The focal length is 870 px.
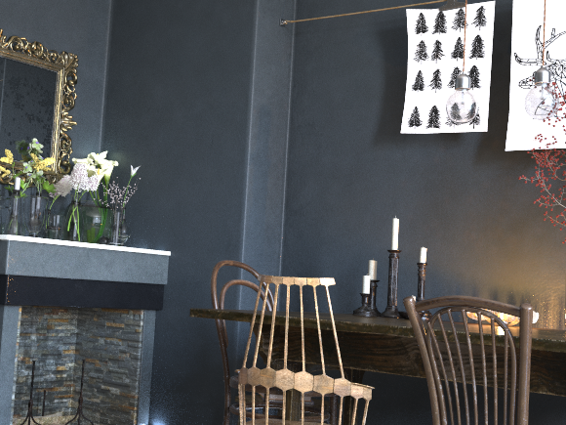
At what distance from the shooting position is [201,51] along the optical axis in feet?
14.6

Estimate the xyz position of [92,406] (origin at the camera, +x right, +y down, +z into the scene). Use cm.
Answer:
(-101, 103, 451)

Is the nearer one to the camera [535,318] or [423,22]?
[535,318]

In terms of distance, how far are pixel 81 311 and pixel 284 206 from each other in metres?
1.26

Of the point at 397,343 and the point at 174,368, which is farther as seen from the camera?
the point at 174,368

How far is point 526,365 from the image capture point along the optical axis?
2075mm

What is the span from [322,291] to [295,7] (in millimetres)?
1470

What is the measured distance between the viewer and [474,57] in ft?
12.3

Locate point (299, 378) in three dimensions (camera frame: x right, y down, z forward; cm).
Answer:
(5, 49, 255)

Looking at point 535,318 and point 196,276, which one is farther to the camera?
point 196,276

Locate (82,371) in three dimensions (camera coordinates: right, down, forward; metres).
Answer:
(-0.99, 0.79, 4.21)

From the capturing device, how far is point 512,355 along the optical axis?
2.09m

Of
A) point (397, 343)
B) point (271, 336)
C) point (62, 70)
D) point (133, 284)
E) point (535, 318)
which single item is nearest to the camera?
point (271, 336)

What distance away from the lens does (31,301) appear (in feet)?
12.4

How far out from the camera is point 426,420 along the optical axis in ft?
12.5

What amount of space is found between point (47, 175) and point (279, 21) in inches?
57.4

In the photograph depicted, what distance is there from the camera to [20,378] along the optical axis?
4349 mm

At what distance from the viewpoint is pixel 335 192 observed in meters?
4.21

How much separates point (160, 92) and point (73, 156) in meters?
0.61

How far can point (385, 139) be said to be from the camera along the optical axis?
4071 millimetres

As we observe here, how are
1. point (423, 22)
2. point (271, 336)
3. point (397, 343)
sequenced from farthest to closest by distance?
1. point (423, 22)
2. point (397, 343)
3. point (271, 336)

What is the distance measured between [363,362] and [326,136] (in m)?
1.67

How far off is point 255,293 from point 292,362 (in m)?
1.09
